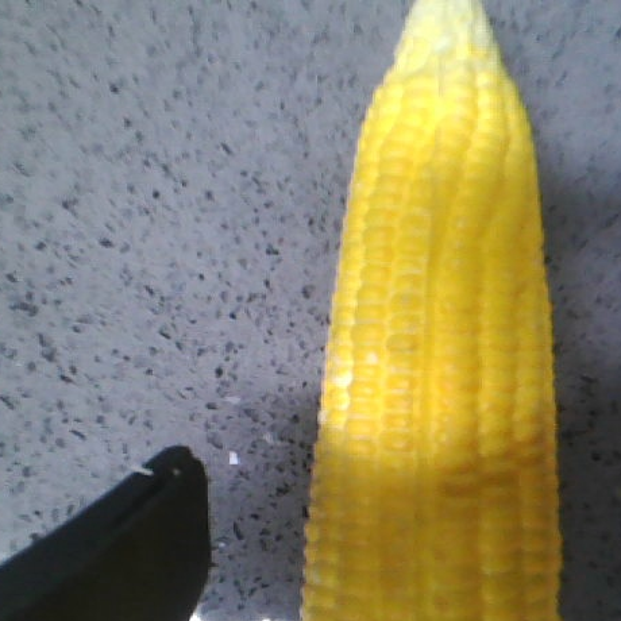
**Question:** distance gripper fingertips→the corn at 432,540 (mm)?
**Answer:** 9 mm in a straight line.

